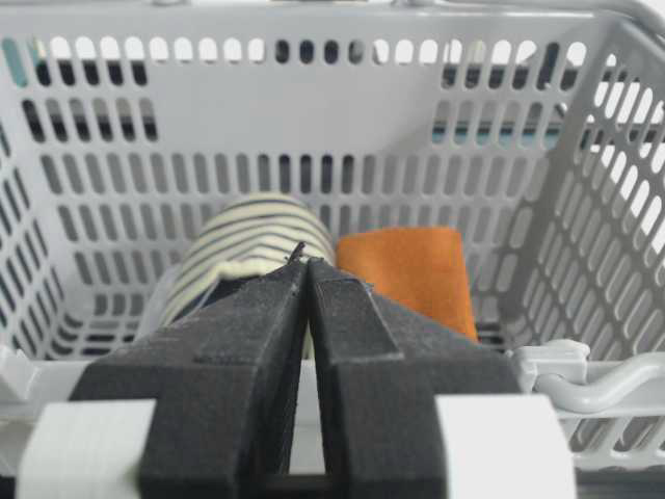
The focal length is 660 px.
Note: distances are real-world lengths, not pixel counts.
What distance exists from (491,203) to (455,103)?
0.304 ft

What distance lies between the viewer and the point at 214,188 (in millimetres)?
481

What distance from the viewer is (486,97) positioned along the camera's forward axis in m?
0.433

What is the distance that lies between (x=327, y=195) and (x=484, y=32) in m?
0.155

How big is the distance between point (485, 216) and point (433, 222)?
0.044m

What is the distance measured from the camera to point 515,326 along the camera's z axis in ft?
1.784

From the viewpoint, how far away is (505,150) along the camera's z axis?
0.465 m

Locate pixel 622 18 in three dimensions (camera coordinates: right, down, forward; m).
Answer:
(0.179, -0.135, 0.389)

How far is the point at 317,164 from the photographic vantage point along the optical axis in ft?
1.524

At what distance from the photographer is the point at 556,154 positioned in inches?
18.29

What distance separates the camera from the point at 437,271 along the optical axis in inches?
16.33

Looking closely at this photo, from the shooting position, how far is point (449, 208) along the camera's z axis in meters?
0.503

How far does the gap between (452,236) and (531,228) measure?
0.350 ft

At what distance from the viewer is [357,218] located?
49.5 cm

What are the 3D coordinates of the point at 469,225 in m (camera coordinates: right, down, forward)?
(0.114, -0.016, 0.506)

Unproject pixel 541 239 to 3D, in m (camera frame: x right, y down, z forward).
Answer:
(0.171, -0.005, 0.509)

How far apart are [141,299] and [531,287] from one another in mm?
316
